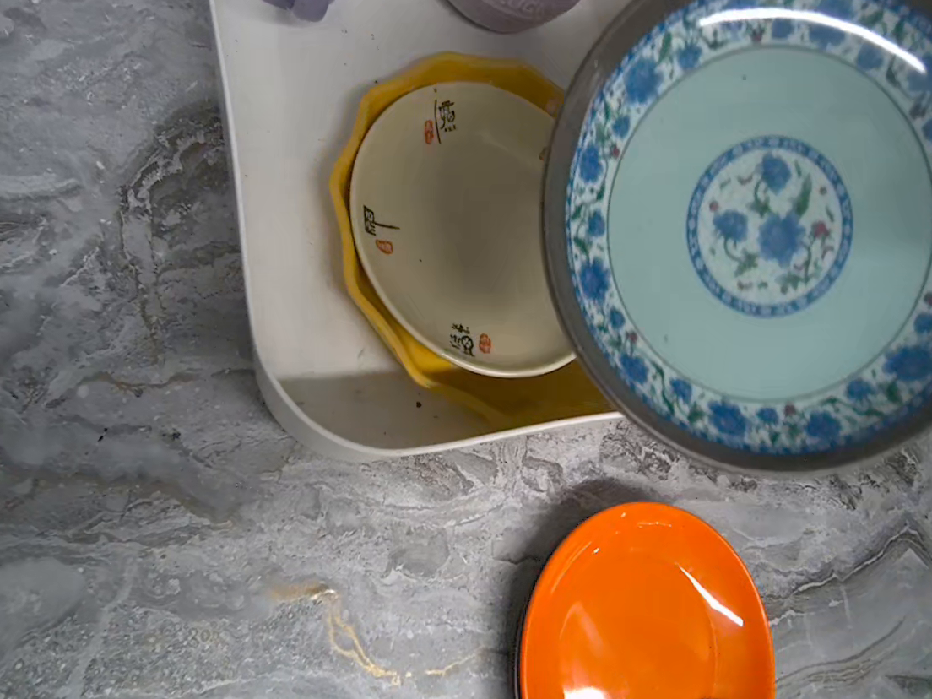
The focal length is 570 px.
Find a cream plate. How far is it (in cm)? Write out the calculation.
Pixel: (455, 147)
Endpoints: (444, 83), (469, 369)
Apparent span = √((469 - 444)² + (369 - 83)²) = 287 px
Physical span ≈ 14.6 cm
Distance = focal length × physical span / apparent span = 570 × 14.6 / 287 = 29.0 cm
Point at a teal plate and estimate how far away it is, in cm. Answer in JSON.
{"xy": [787, 263], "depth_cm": 19.6}
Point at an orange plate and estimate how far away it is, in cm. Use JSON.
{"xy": [647, 636], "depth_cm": 30.1}
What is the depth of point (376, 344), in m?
0.291
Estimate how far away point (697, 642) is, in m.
0.312
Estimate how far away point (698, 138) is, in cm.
19.2
